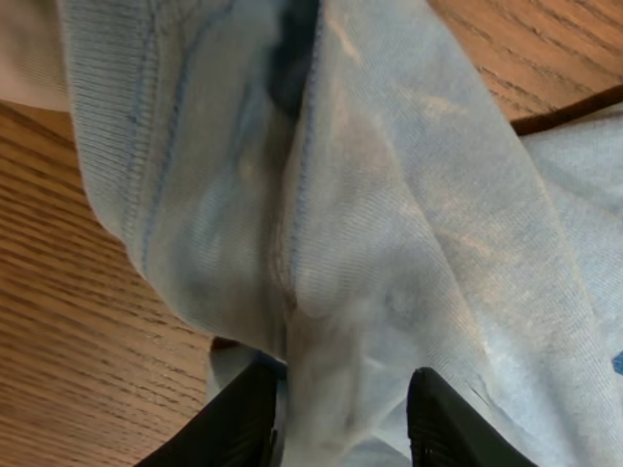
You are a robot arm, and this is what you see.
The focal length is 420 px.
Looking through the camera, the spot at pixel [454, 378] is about 12.6 cm away.
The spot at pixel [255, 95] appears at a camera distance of 11.3 cm.
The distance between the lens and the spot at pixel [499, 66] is 12.2 cm.
